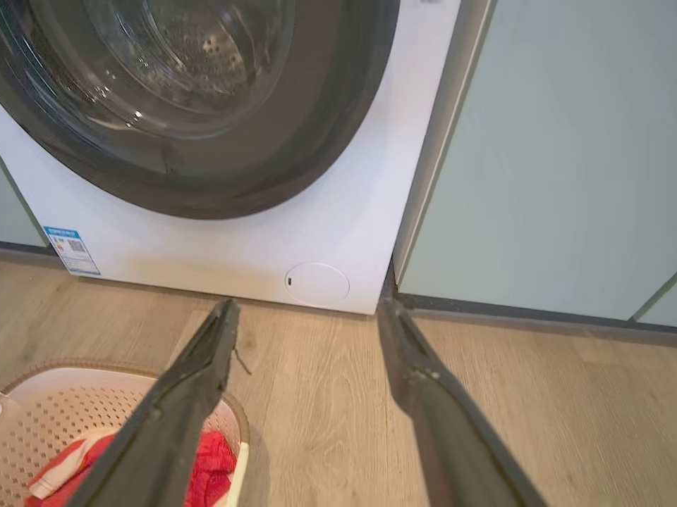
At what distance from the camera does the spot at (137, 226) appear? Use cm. Roughly 53.8 centimetres from the viewpoint.
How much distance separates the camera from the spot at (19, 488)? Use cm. Maybe 35.5 centimetres.
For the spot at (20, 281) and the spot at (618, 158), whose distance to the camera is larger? The more distant is the spot at (20, 281).
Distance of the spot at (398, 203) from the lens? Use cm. Around 49.4 centimetres.
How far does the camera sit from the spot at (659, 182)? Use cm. Roughly 48.2 centimetres from the viewpoint.
